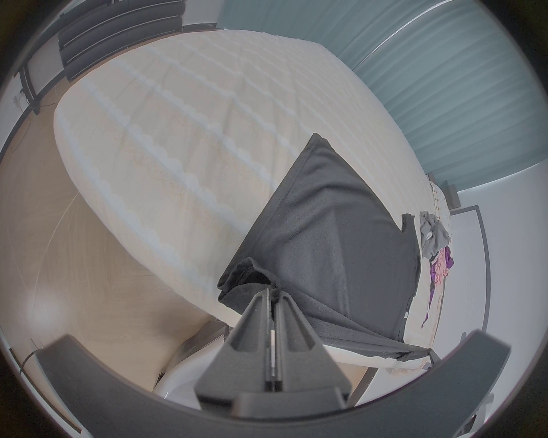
Question: Distance of pixel column 153, row 185 from the lens?
Answer: roughly 13.9 cm

Question: Distance of pixel column 204, row 185 from the lens?
Answer: roughly 16.3 cm

Question: Distance of pixel column 331, row 215 from the lens?
Answer: roughly 23.3 cm

